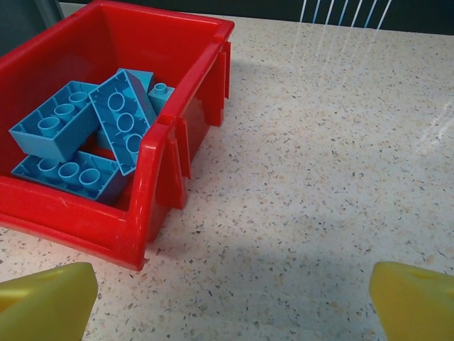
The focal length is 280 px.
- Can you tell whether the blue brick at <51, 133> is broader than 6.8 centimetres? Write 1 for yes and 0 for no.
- 0
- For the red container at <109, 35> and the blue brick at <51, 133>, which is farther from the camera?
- The red container.
